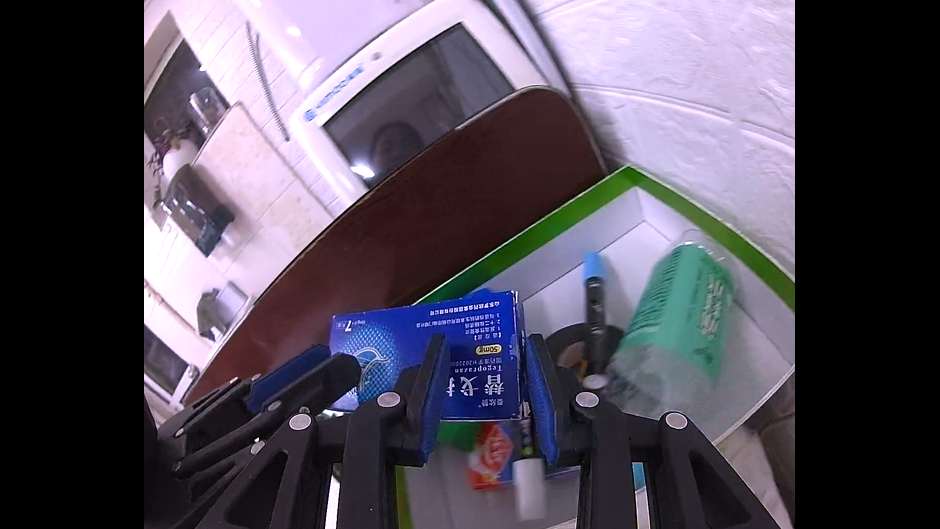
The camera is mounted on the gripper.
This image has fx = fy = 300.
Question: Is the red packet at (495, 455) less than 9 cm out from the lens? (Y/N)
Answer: N

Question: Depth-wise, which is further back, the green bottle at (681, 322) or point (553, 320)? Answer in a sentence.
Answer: The farther one is point (553, 320).

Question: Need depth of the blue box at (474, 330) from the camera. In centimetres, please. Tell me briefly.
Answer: Somewhere near 12.6 cm.

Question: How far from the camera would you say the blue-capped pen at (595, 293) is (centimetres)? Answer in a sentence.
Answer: The camera is 21.2 cm from the blue-capped pen at (595, 293).

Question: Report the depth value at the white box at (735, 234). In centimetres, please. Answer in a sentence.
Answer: The camera is 13.0 cm from the white box at (735, 234).

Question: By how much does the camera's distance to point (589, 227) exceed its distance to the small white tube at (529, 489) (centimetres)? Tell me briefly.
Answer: About 11.6 cm.

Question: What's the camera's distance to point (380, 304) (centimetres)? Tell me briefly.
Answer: 28.2 cm, roughly.

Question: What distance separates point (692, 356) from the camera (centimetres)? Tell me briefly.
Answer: Close to 11.2 cm.

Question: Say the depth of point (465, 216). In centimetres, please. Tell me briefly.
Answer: Roughly 24.6 cm.

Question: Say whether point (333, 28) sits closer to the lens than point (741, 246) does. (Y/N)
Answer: N

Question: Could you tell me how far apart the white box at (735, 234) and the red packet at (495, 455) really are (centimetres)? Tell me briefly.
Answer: 21.8 cm

